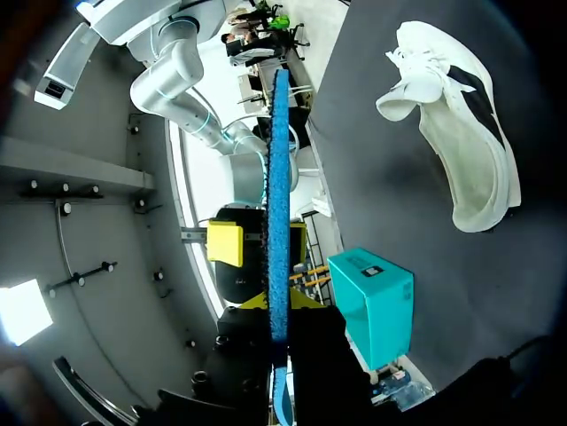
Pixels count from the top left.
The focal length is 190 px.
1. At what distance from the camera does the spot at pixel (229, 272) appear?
20 cm or so.
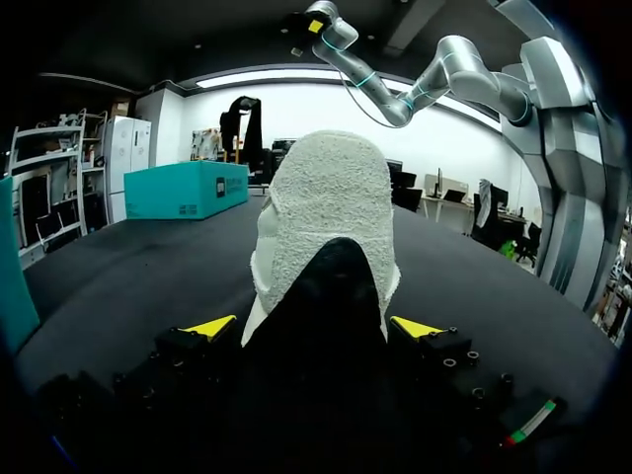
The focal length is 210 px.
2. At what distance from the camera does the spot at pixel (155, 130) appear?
226 cm or so.
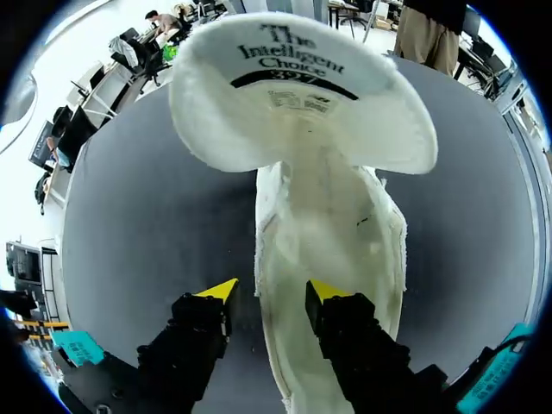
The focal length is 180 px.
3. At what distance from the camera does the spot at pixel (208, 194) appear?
20 cm or so.
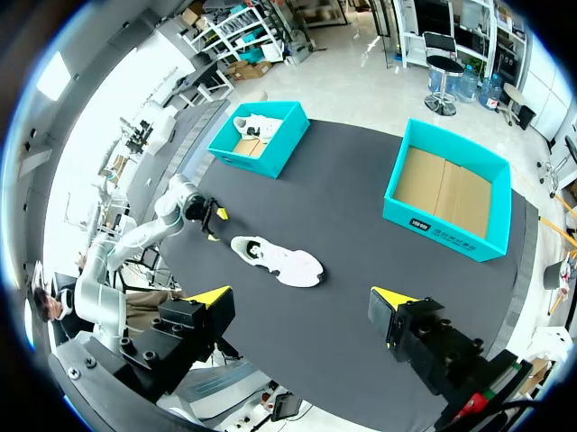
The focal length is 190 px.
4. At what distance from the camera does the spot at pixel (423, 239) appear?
47 cm or so.
